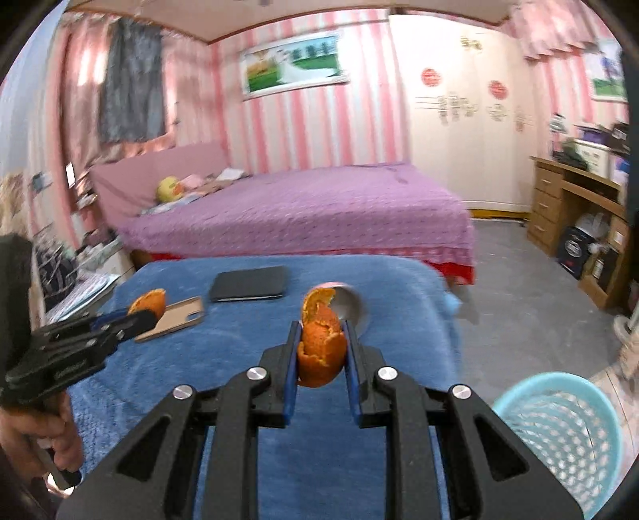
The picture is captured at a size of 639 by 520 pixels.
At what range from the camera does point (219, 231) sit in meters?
1.112

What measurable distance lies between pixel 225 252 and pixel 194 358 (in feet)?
3.002

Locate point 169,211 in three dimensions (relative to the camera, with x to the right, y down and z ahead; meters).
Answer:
(-1.059, -0.359, 1.470)

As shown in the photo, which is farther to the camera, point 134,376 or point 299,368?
point 134,376

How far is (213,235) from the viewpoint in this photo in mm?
1125

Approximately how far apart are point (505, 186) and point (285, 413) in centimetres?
274.6

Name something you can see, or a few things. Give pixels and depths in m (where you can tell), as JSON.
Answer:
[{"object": "light blue mesh trash basket", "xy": [559, 436]}, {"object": "purple bed", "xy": [300, 208], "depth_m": 1.055}, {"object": "wooden desk", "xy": [579, 208]}]

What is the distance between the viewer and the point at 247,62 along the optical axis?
221.4 cm

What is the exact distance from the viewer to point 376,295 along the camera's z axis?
381 millimetres

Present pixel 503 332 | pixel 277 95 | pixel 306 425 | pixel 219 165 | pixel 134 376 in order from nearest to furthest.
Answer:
pixel 306 425 → pixel 134 376 → pixel 503 332 → pixel 277 95 → pixel 219 165

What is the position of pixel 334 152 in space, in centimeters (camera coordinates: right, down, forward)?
(16.4, -128.7, 266.2)

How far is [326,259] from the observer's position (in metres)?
0.499

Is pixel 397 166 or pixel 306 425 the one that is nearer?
pixel 306 425

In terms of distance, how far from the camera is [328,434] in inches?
7.79

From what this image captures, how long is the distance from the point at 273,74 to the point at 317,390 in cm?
318.7

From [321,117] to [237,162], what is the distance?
122.2cm

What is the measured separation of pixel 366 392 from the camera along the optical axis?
0.071m

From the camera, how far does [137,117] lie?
1.326 m
